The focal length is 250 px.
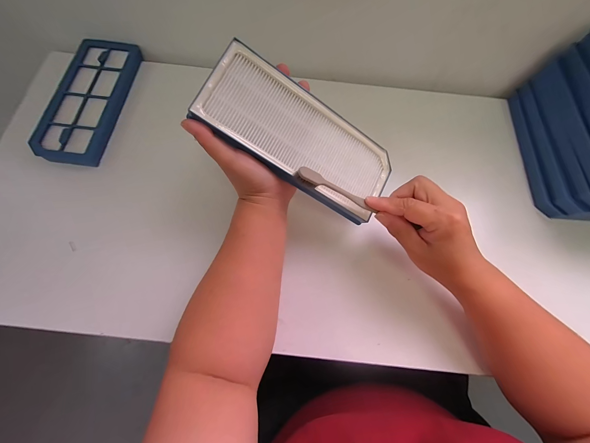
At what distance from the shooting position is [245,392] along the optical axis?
216 mm

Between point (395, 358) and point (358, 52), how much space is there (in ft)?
1.36

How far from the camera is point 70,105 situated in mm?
356

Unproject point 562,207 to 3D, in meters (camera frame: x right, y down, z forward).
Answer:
(0.344, -0.017, 0.323)

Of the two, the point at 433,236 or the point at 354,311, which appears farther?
the point at 354,311

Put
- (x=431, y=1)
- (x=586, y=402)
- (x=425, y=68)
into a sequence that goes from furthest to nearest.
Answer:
(x=425, y=68) > (x=431, y=1) > (x=586, y=402)

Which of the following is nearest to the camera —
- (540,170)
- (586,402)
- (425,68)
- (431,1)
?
(586,402)

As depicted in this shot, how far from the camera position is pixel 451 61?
0.37 m

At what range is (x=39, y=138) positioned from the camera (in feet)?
1.10

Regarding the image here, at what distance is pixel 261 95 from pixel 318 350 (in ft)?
0.91

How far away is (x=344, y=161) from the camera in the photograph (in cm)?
26.6

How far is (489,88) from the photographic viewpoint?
0.41 metres

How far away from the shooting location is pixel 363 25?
0.34 m

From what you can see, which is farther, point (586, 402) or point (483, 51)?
point (483, 51)

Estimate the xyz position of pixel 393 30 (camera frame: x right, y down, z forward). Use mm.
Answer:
(134, -259, 342)

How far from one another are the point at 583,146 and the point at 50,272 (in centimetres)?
67.6

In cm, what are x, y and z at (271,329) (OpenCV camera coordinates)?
(-2.4, 10.9, 25.5)

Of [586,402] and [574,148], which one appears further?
[574,148]

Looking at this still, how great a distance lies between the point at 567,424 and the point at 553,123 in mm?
343

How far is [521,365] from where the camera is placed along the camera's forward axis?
22.8 centimetres

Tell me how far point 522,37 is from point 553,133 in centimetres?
13.4

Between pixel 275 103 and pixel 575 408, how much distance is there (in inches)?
14.80

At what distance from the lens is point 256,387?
0.782 feet
